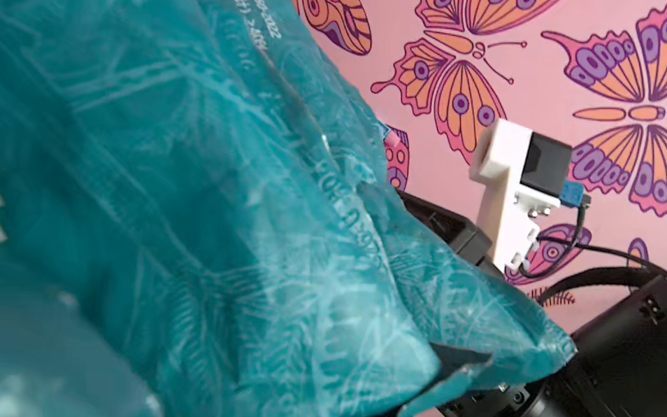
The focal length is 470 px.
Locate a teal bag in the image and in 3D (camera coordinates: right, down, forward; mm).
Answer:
(119, 177), at (-35, -5, 77)

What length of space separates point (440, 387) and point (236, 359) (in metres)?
0.044

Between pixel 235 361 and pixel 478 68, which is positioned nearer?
pixel 235 361

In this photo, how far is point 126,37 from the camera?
0.078 meters

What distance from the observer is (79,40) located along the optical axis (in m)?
0.076

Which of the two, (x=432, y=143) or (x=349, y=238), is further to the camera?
(x=432, y=143)

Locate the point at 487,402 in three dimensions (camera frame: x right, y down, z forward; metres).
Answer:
(0.074, 0.088, 0.223)

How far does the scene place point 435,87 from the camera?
0.569 metres

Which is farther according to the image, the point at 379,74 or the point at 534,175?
the point at 379,74

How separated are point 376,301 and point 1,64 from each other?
0.072m

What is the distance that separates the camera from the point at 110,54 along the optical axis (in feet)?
0.253

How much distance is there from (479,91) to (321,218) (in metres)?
0.511

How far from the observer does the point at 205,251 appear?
0.080 metres

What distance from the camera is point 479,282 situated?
146 millimetres

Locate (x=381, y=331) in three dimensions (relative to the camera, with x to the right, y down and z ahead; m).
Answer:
(0.009, 0.022, 0.089)

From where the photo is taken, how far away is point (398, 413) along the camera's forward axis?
9.1cm

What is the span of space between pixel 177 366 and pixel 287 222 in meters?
0.030

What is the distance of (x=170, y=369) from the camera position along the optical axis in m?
0.080
